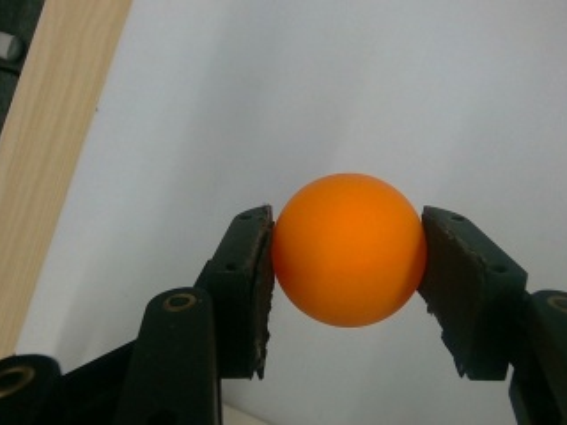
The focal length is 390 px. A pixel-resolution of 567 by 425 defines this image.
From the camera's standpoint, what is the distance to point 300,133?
27.0 cm

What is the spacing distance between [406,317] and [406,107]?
0.14 meters

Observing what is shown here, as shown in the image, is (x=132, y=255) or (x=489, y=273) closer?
(x=489, y=273)

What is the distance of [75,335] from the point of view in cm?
30.9

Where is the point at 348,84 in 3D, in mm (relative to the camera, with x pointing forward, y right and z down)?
(263, 45, -89)

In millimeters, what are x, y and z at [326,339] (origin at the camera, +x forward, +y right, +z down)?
(262, 30, 87)

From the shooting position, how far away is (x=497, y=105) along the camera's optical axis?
0.784 ft

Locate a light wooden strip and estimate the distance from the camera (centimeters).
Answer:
(36, 167), 34.2 centimeters

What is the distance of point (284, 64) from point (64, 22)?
0.21 metres

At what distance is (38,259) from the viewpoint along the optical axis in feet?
1.09

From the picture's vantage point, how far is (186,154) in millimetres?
290

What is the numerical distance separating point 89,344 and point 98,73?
0.22m

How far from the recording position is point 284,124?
0.895ft

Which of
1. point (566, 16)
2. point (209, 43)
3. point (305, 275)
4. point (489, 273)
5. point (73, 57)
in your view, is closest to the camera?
point (489, 273)

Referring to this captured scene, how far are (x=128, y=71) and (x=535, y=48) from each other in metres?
0.29

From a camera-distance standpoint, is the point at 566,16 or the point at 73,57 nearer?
the point at 566,16

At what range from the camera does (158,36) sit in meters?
0.30

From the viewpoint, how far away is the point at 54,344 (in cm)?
31.4

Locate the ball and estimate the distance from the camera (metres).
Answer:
(348, 248), 0.077 metres
